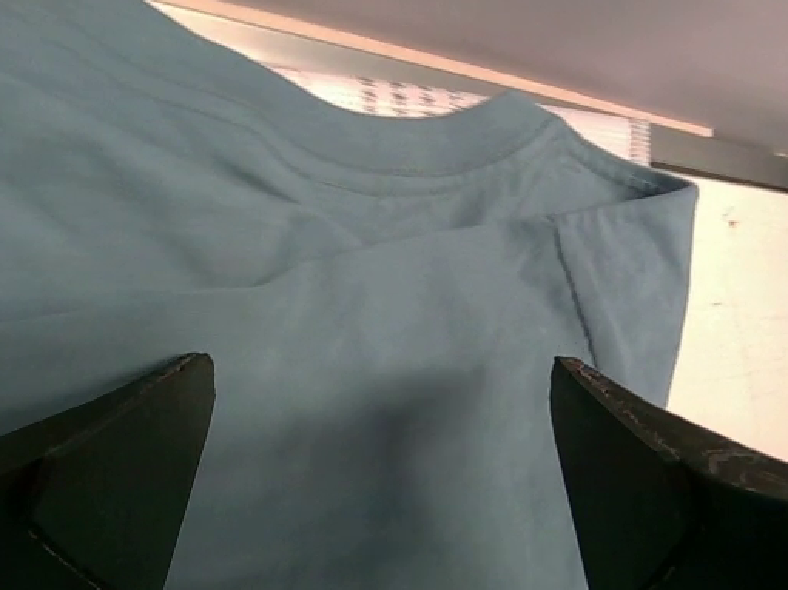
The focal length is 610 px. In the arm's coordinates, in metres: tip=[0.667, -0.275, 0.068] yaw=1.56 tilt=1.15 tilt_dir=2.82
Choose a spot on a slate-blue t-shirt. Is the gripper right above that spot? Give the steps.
Slate-blue t-shirt: pixel (306, 313)
Spot straight below the gripper: (312, 375)
Gap right in the image ≈ -0.003 m
Gap up in the image ≈ 0.018 m
Image right, in the arm's axes = (cos(yaw), sin(yaw)) = (cos(1.56), sin(1.56)) = (0.011, 1.000)
Image up, in the arm's axes = (-sin(yaw), cos(yaw)) = (-1.000, 0.011)
Move = gap right * image right + gap up * image up = -0.003 * (0.011, 1.000) + 0.018 * (-1.000, 0.011) = (-0.018, -0.003) m
New position = tip + move = (0.667, -0.275) + (-0.018, -0.003) = (0.649, -0.278) m
Length of the move = sqrt((-0.018)^2 + (-0.003)^2) = 0.018 m
Lined up (within 0.02 m)? 0.018 < 0.02, so yes
